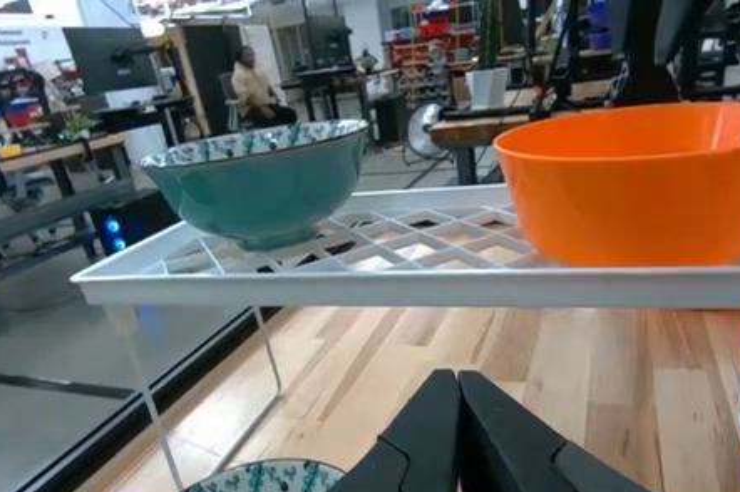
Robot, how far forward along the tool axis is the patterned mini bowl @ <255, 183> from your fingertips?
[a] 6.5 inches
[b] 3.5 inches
a
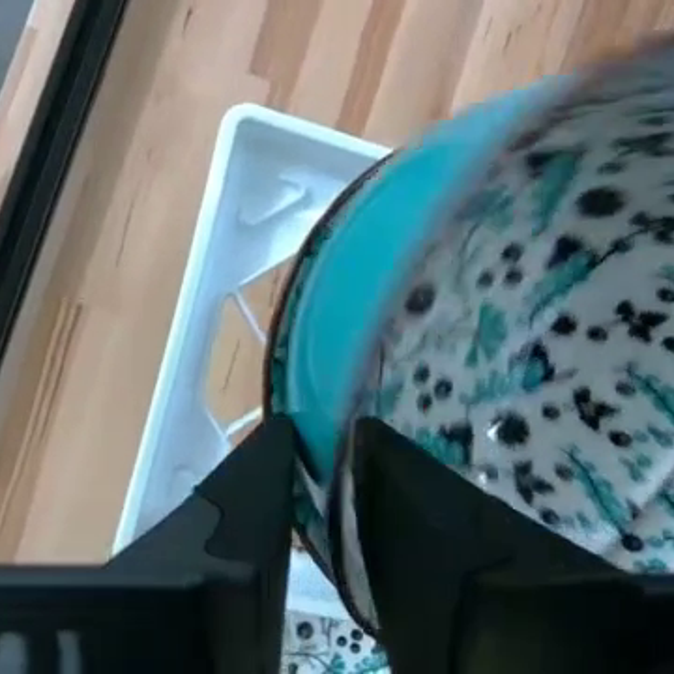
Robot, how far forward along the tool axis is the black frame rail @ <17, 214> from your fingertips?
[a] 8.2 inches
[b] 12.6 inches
a
